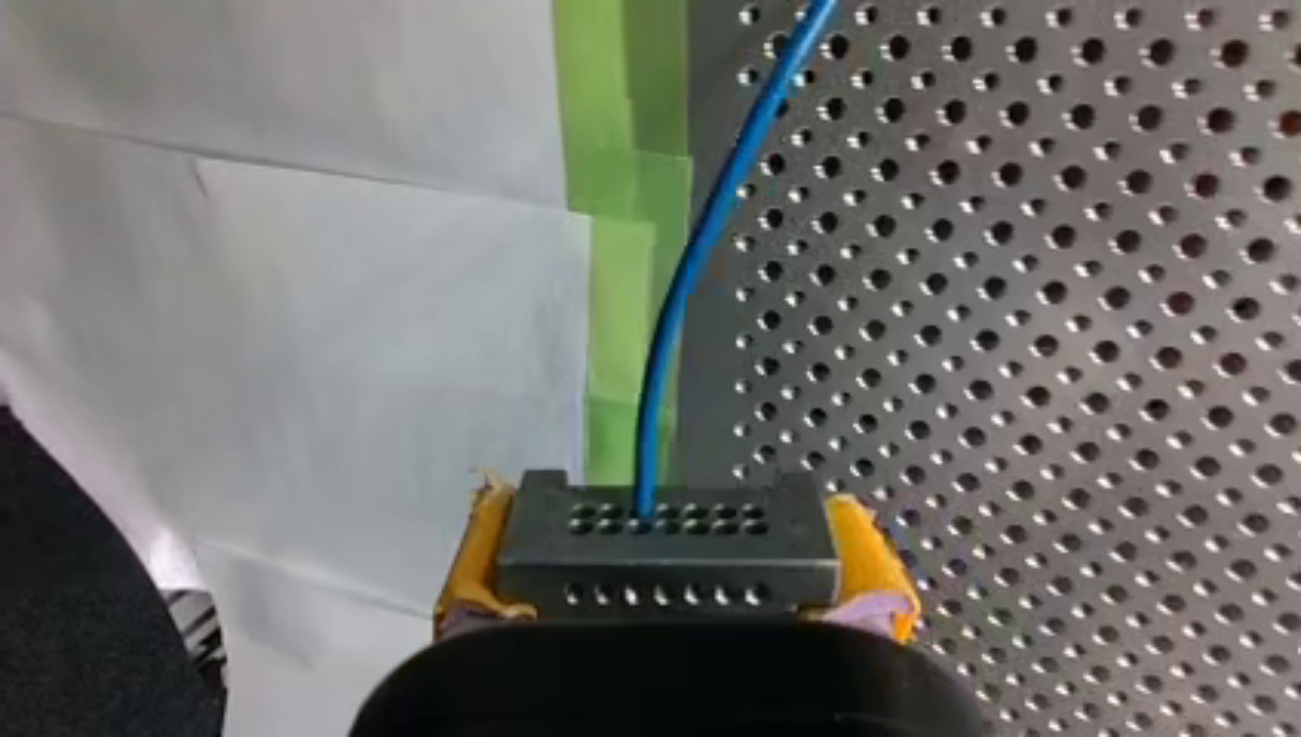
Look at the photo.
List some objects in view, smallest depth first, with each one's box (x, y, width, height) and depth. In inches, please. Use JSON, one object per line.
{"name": "green tape", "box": [552, 0, 138, 485], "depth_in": 13.5}
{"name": "white paper sheet", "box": [0, 0, 565, 206], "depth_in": 14.6}
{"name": "white paper sheet", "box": [0, 120, 589, 614], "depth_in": 18.5}

